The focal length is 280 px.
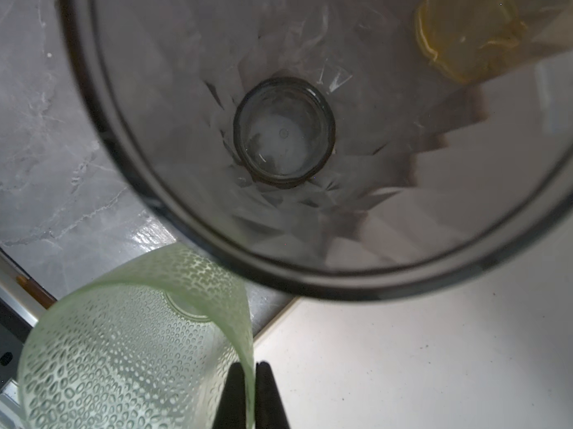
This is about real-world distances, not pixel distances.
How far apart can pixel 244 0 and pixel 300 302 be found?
0.177 m

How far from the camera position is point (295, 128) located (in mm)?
174

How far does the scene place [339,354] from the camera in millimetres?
193

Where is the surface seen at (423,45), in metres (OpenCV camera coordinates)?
(0.080, -0.095, 0.177)

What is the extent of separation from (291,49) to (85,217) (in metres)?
0.164

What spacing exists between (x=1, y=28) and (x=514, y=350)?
380 millimetres

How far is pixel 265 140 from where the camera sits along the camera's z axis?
0.173 meters

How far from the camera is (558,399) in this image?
212 millimetres

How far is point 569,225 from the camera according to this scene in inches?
7.76

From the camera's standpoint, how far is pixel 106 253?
17.2 cm

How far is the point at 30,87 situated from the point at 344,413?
28.7 cm

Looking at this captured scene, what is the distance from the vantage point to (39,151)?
16.0 centimetres

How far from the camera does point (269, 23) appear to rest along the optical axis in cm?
16.6

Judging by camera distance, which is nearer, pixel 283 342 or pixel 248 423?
pixel 248 423

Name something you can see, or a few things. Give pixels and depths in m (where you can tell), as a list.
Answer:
- pale green dimpled tumbler (126,364)
- smoky grey tumbler (297,150): 0.176 m

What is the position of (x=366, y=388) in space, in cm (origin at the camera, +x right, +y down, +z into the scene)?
(5.4, 11.3, 19.8)

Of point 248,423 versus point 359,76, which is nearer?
point 248,423

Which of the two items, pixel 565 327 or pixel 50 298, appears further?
pixel 565 327
